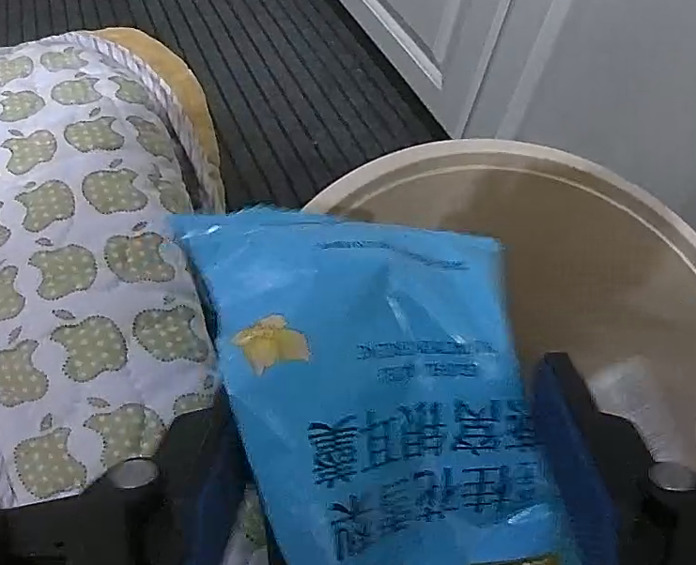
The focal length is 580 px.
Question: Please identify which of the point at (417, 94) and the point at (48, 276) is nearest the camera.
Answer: the point at (48, 276)

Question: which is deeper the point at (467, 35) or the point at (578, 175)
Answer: the point at (467, 35)

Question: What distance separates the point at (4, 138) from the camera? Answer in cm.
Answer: 17.3 cm

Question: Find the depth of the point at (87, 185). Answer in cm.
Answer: 16.8 cm

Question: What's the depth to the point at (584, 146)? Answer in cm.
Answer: 58.7 cm

